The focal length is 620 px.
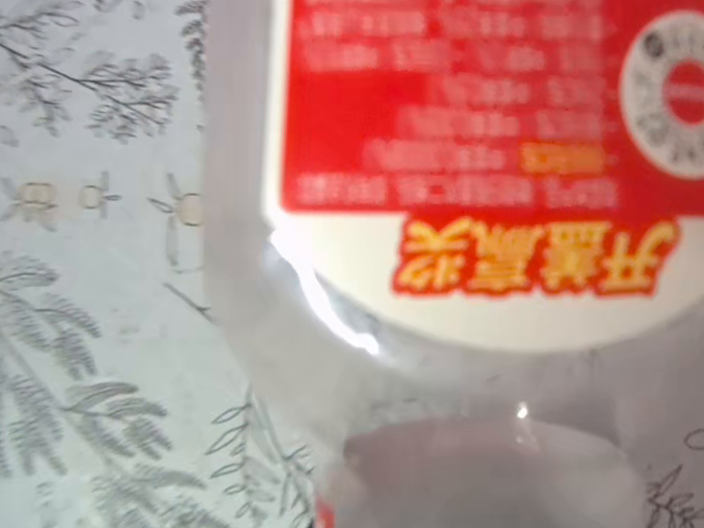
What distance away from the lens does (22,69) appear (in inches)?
7.40

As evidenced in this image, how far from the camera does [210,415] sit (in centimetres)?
16.2

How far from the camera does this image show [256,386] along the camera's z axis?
6.32 inches

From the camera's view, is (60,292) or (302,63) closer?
(302,63)

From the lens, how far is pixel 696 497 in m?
0.132

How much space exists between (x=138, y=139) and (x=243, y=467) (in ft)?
0.275

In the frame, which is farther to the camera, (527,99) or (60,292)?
(60,292)

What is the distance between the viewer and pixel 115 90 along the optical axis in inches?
7.11

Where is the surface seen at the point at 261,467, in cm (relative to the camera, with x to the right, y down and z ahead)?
(-1.9, 4.4, 15.8)

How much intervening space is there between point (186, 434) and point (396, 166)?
0.129 meters

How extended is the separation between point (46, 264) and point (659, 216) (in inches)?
6.51

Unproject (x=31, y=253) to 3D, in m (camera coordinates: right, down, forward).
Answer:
(-0.079, -0.004, 0.180)

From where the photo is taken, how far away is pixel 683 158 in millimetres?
47

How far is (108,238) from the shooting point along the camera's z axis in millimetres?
175

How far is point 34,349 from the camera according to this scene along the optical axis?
0.576 ft

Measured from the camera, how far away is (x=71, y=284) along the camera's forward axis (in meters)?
0.176

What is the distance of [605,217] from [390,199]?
18mm

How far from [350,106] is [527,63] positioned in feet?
0.049

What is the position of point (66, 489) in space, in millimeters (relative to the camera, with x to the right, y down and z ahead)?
(-64, 48, 169)
